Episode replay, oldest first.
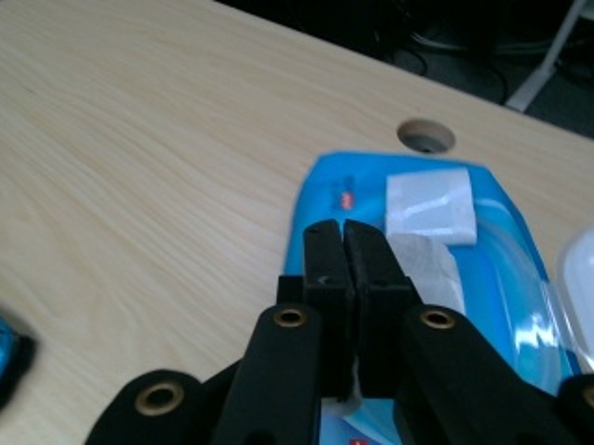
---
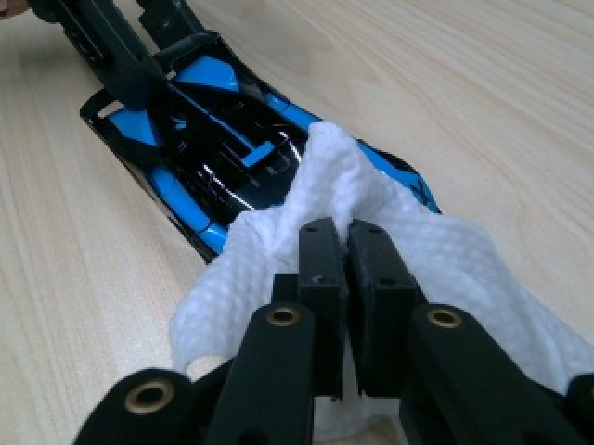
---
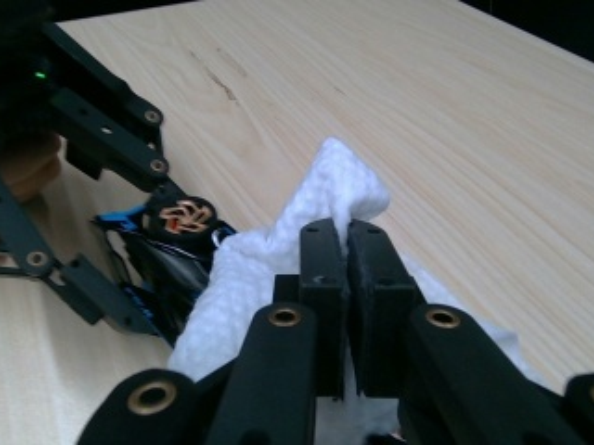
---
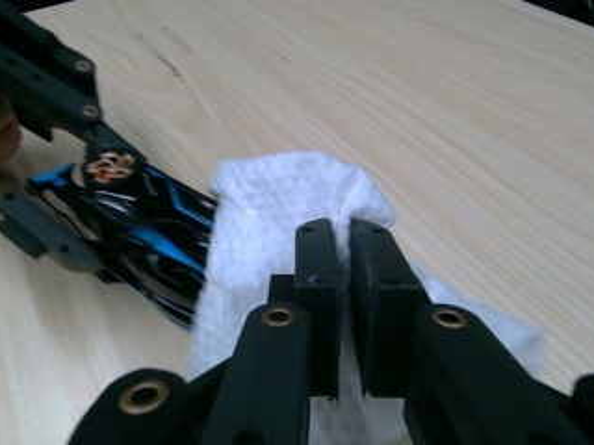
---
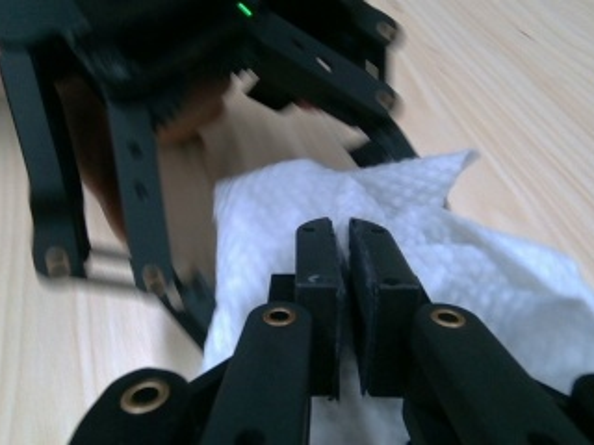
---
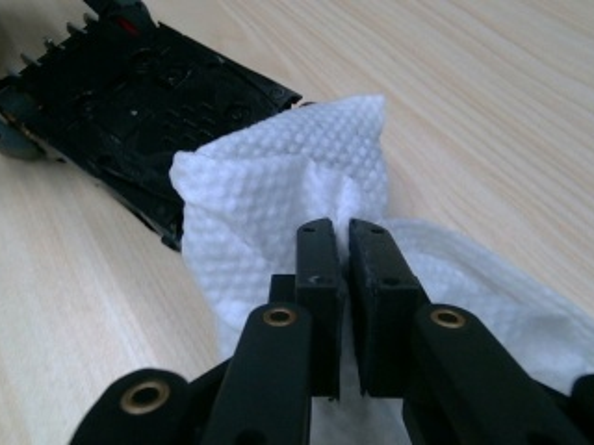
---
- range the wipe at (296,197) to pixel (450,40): 0.16 meters
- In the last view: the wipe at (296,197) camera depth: 0.10 meters
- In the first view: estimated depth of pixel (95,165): 0.31 meters
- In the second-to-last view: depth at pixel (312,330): 0.07 meters
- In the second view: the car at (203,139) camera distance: 0.15 meters
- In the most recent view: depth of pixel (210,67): 0.16 meters
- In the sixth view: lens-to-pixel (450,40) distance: 0.21 meters
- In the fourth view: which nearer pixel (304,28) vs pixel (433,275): Pixel (433,275)
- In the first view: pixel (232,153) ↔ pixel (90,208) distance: 0.11 meters
